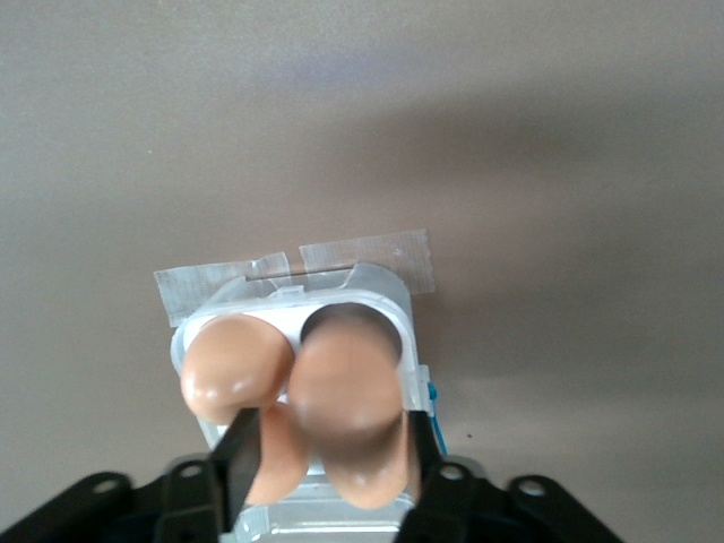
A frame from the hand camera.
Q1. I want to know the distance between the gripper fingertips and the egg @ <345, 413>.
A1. approx 2.4 centimetres

